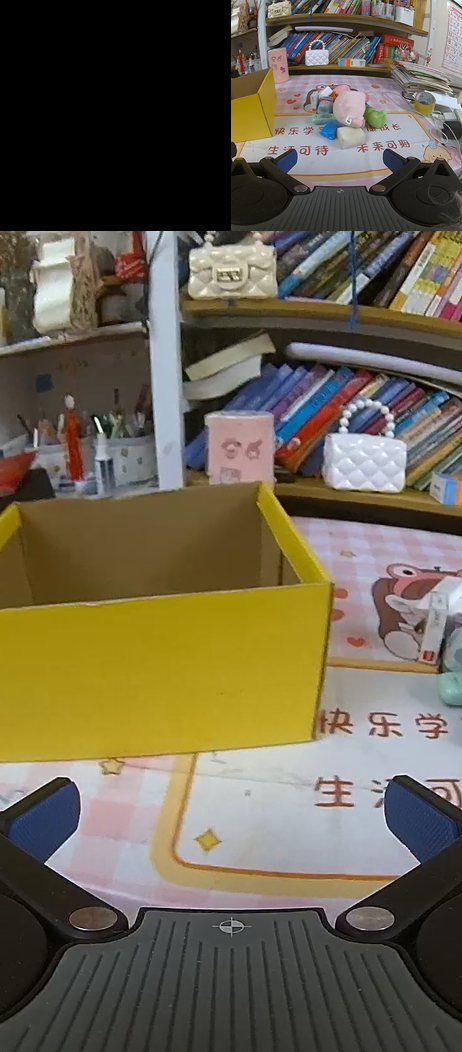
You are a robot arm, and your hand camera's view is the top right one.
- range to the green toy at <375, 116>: 31.9 centimeters
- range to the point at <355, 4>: 52.4 centimeters
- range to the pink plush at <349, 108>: 26.8 centimeters
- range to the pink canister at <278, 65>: 50.1 centimeters
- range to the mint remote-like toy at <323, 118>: 32.6 centimeters
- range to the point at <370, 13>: 55.1 centimeters
